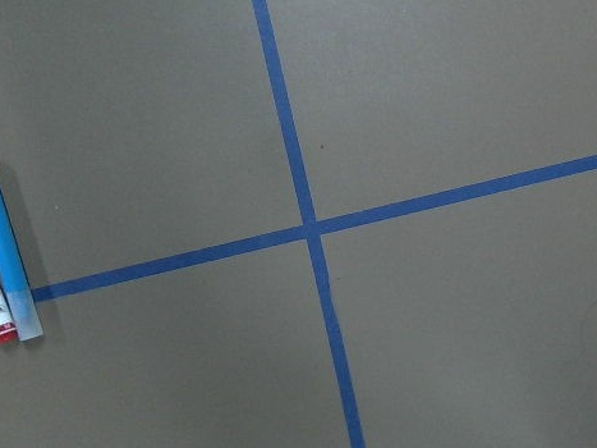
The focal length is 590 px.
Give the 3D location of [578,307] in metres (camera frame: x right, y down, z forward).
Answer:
(0.203, 0.061, 0.414)

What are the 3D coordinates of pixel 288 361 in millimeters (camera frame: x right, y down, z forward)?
(-7, 98, 420)

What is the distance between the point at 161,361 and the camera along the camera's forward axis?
42.4cm

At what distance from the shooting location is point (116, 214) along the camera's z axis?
0.431 m

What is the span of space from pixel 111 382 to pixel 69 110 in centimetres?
19.5

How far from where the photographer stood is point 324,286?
0.422 m

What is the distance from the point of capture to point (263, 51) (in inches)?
17.02

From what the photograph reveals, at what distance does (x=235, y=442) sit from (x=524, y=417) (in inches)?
8.20

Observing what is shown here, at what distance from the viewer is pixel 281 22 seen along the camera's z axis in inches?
17.04

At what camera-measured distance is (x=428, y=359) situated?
1.367 ft

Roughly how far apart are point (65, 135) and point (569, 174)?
0.364 m

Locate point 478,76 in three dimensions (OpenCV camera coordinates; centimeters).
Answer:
(13.1, -10.7, 42.5)

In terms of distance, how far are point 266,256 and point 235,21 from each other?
17.1 centimetres

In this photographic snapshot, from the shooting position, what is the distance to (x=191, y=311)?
42.5cm

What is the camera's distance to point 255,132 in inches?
16.92

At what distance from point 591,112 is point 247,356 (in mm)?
306

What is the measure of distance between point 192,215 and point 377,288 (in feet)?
0.468

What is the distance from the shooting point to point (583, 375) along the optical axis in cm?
41.1
